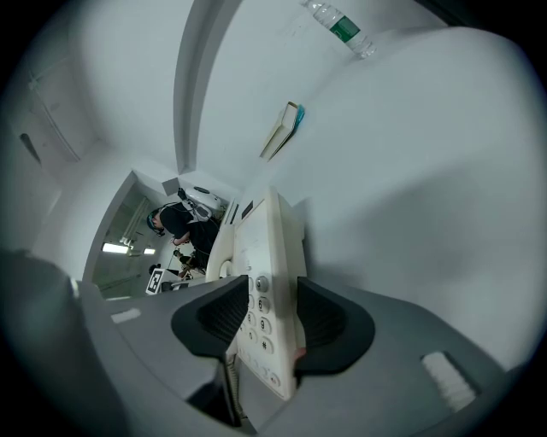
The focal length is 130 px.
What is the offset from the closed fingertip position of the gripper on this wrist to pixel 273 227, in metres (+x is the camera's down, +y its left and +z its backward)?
(-0.042, -0.007, -0.006)

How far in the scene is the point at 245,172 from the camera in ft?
4.20

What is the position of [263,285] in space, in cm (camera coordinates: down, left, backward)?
(6.1, 0.8, -10.4)

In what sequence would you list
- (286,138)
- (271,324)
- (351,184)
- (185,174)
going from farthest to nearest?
(185,174), (286,138), (351,184), (271,324)

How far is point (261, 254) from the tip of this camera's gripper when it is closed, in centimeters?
1.8

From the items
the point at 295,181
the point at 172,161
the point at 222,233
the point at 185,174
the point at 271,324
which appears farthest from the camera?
the point at 185,174

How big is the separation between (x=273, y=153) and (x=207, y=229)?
41.31 inches

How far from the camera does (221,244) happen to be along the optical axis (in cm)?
18.4

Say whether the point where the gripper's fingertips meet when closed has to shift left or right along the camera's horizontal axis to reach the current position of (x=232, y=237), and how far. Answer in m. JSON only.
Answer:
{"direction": "left", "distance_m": 0.056}

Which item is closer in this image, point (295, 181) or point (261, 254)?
point (261, 254)

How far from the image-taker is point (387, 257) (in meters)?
0.07

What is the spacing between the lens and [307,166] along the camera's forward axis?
237mm

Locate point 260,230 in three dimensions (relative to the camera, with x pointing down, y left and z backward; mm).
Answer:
(15, 12, -122)

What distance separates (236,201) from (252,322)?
1438mm

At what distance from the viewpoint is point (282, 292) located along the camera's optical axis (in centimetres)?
9.3

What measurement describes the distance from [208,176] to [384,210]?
1.73 meters

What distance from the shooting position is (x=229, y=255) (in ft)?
0.59

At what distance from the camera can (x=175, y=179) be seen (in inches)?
52.67

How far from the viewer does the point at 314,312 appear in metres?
0.07

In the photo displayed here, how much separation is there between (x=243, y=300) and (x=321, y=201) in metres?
0.14

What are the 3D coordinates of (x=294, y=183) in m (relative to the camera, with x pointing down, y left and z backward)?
(-0.065, -0.045, -0.259)

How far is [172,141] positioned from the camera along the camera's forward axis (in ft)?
2.92

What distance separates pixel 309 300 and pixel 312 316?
1.0cm

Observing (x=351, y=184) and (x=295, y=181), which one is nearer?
(x=351, y=184)

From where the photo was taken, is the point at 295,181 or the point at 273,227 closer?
the point at 273,227

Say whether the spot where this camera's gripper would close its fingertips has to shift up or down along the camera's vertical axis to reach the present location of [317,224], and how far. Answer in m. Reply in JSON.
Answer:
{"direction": "up", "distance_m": 0.040}

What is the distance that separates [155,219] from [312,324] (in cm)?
162.9
